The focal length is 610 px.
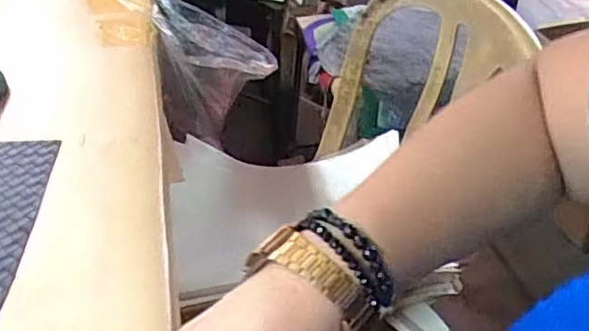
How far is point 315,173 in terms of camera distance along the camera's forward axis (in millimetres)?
1140

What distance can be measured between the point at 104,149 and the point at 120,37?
208 mm

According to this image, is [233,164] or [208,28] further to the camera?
[233,164]

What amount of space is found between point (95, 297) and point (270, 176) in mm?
693

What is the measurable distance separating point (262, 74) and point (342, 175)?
345mm

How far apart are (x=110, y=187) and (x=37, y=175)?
0.06 metres

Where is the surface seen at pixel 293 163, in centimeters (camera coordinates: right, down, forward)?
(-0.2, -0.5, 115.9)

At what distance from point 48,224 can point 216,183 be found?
1.941ft

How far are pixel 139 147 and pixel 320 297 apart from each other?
13.66 inches

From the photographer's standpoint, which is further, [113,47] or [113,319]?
[113,47]

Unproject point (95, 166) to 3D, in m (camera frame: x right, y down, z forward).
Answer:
(-0.178, 0.001, 0.554)

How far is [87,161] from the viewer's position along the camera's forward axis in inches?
21.98

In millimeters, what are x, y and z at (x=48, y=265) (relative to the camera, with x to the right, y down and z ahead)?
(-182, 74, 460)

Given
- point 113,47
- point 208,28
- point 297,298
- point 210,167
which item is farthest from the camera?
point 210,167

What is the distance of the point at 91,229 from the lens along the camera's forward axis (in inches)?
19.46

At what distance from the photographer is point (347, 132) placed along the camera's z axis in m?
1.11

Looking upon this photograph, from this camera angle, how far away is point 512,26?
826 millimetres

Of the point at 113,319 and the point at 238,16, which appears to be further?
the point at 238,16

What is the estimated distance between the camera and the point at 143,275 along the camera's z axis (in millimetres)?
465

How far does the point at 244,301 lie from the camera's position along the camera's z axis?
29.0cm

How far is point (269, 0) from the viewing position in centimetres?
154.1

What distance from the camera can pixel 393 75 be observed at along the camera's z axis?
110.2 cm

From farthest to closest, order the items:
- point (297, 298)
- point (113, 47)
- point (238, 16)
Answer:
1. point (238, 16)
2. point (113, 47)
3. point (297, 298)
